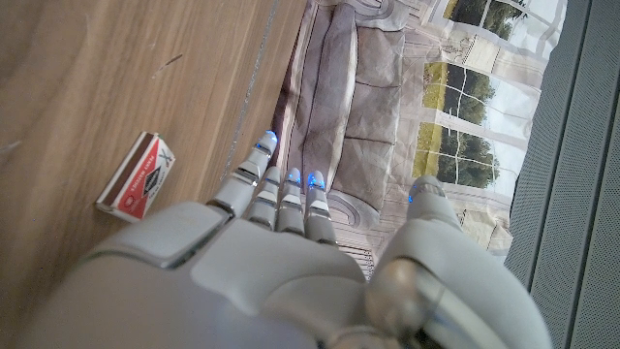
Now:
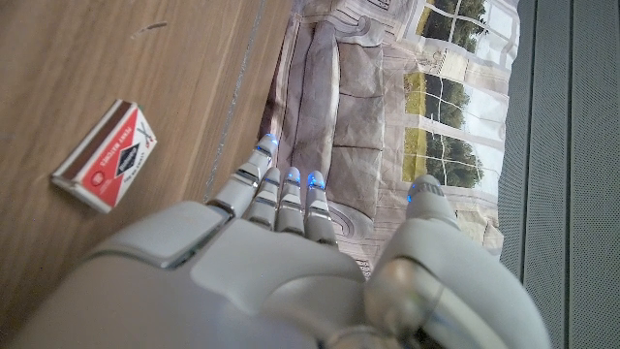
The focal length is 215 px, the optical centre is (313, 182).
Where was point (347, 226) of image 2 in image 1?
[353, 216]
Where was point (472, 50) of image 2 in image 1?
[505, 37]
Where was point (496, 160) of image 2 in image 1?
[516, 160]
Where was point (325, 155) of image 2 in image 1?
[337, 146]
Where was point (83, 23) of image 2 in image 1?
[115, 81]
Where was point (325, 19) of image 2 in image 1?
[345, 2]
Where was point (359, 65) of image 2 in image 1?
[379, 52]
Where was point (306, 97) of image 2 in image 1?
[321, 85]
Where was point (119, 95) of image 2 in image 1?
[143, 127]
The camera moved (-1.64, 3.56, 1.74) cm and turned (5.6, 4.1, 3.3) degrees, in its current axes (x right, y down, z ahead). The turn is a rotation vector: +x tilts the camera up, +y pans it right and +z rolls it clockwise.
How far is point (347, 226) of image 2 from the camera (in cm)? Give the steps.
Same point in image 1: (353, 216)
Lens distortion: small
Corrected for the turn = (353, 216) rotated by (-5.6, -4.1, -3.3) degrees = (340, 235)
Disparity in y = 235 - 226 = 9 px, too small to triangulate
Depth by eye ~ 63.3 cm
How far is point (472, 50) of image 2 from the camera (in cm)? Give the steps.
Same point in image 1: (505, 37)
Lens distortion: small, but non-square pixels can throw off triangulation
Depth by eye ~ 76.9 cm
